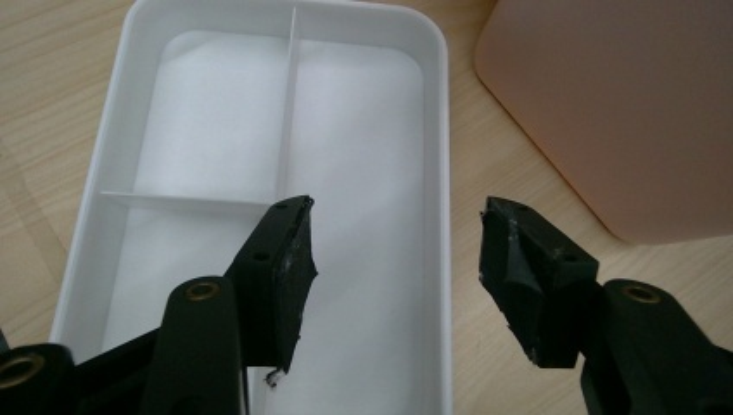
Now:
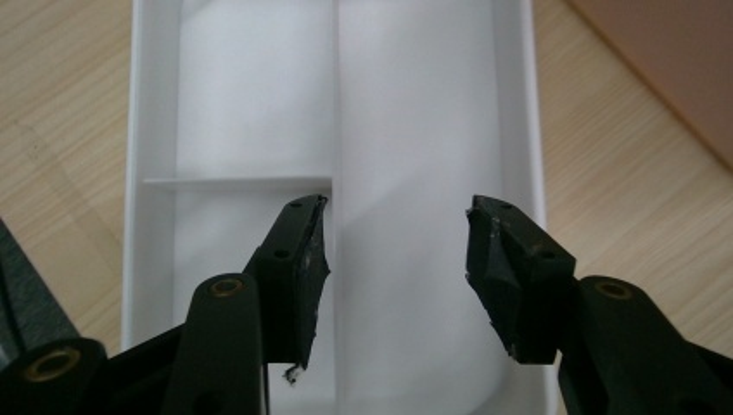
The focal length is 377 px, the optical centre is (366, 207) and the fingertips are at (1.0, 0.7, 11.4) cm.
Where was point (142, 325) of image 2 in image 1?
[73, 329]
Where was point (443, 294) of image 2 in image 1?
[374, 316]
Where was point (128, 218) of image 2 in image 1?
[79, 226]
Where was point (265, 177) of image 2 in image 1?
[215, 199]
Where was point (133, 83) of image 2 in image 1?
[108, 103]
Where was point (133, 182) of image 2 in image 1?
[91, 192]
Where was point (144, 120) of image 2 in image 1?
[111, 139]
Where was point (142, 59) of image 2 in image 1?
[119, 89]
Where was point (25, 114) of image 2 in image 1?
out of view
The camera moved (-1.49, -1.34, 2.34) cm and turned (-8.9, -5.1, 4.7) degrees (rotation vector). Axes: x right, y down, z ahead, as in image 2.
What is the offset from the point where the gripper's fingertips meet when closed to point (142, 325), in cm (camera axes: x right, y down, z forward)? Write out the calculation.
Same point in image 1: (73, 329)
Lens distortion: small
Corrected for the turn = (73, 329) rotated by (8.9, 5.1, -4.7) degrees = (141, 281)
Parallax in y = 281 − 325 = -44 px
Pixels from centre = 281 − 207 = 74 px
Depth = (focal length × move down − pixels from centre × move ahead) / parallax = (377 × (-1.34) − 74 × 2.34) / (-44) = (-505.18 − 173.16) / (-44) = -678.34 / (-44) = 15.4 cm
Right of the camera ≈ -9.3 cm
Down from the camera ≈ 4.9 cm
From the fingertips = (right, down, depth) − fingertips = (-9.3, 4.9, 15.4) − (1.0, 0.7, 11.4) = (-10.3, 4.2, 4.0) cm
Between the fingers? no
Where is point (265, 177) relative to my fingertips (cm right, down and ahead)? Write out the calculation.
Same point in image 1: (215, 199)
Lens distortion: small
Corrected for the turn = (215, 199) rotated by (8.9, 5.1, -4.7) degrees = (249, 152)
Parallax in y = 152 − 177 = -25 px
Pixels from centre = 152 − 207 = -55 px
Depth = (focal length × move down − pixels from centre × move ahead) / parallax = (377 × (-1.34) − (-55) × 2.34) / (-25) = (-505.18 − (-128.7)) / (-25) = -376.48 / (-25) = 15.1 cm
Right of the camera = (x − centre x) × depth / focal length = (265 − 366) × 15.1 / 377 = -4.0 cm
Down from the camera = (y − centre y) × depth / focal length = (177 − 207) × 15.1 / 377 = -1.2 cm
From the fingertips = (right, down, depth) − fingertips = (-4.0, -1.2, 15.1) − (1.0, 0.7, 11.4) = (-5.0, -1.9, 3.7) cm
Between the fingers? no
